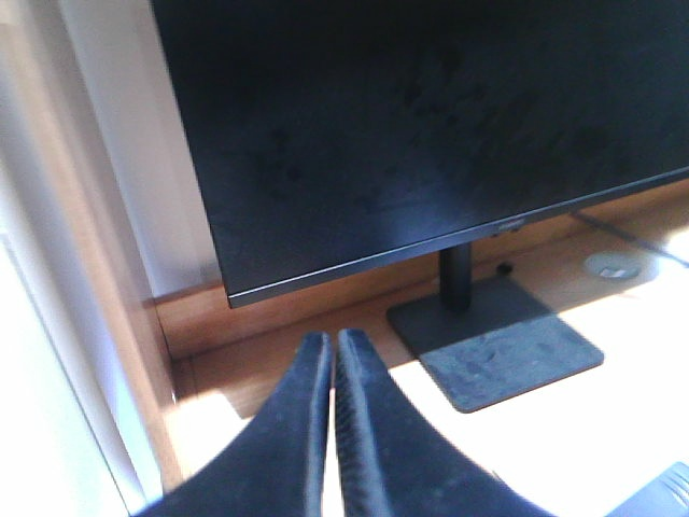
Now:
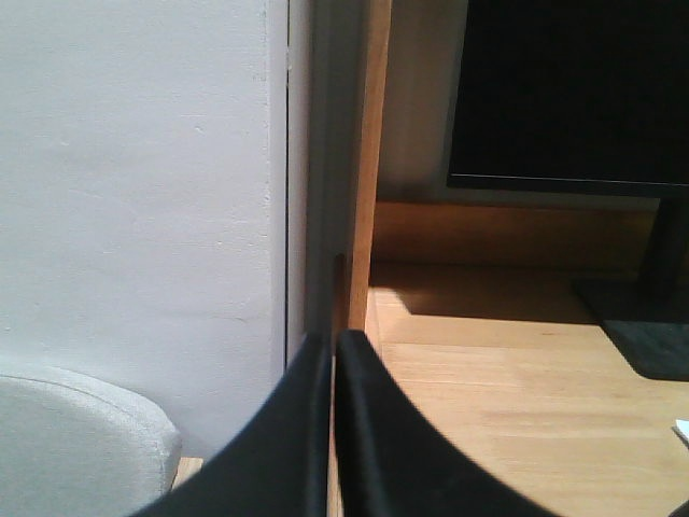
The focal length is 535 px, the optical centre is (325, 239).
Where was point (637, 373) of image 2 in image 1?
[457, 410]
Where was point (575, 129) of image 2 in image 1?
[336, 219]
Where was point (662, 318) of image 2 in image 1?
[467, 333]
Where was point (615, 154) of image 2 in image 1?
[379, 228]
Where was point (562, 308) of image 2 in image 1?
[383, 351]
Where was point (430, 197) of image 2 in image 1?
hidden
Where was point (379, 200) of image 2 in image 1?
[180, 294]
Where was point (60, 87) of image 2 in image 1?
out of view
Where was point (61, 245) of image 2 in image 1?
out of view
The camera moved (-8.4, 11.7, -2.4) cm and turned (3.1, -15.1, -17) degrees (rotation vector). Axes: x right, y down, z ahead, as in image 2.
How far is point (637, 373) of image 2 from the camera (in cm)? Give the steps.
Same point in image 1: (457, 410)
Lens distortion: small
Without the rotation = (457, 410) rotated by (-3.1, 15.1, 17) degrees = (553, 518)
Shift in y = 518 - 373 = 145 px
Pixels from centre = 518 - 239 = 279 px
Depth = (focal length * move down - pixels from centre * move ahead) / shift = (535 * 11.7 - 279 * (-2.4)) / 145 = (6259.5 - (-669.6)) / 145 = 6929.1 / 145 = 47.8 cm
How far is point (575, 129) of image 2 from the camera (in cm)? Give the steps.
Same point in image 1: (336, 219)
Lens distortion: small
Without the rotation = (336, 219) rotated by (-3.1, 15.1, 17) degrees = (480, 273)
Shift in y = 273 - 129 = 144 px
Pixels from centre = 273 - 239 = 34 px
Depth = (focal length * move down - pixels from centre * move ahead) / shift = (535 * 11.7 - 34 * (-2.4)) / 144 = (6259.5 - (-81.6)) / 144 = 6341.1 / 144 = 44.0 cm
